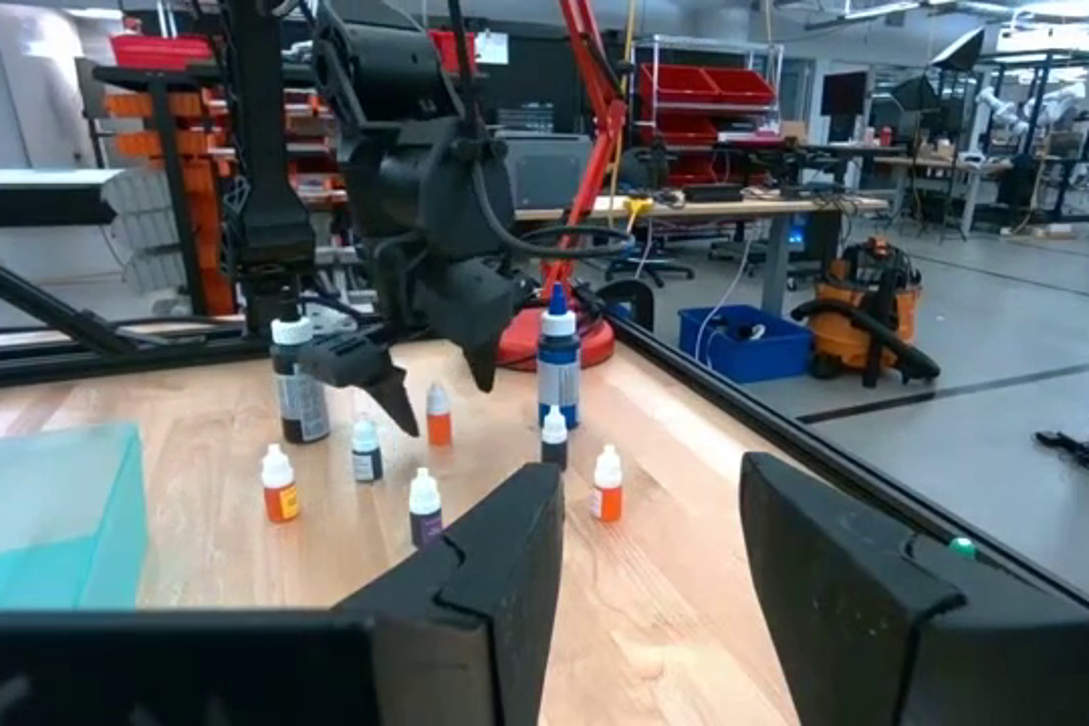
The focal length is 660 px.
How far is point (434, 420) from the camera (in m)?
0.506
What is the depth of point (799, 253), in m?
3.454
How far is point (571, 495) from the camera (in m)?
0.445
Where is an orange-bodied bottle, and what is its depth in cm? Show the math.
Position in the image: (608, 495)
Edge pixels: (607, 444), (607, 521)
Size in pixels = 521 - 444 = 77 px
True size ~ 4.9 cm
Depth = focal length * true size / size in pixels = 660 * 4.9 / 77 = 42.0 cm
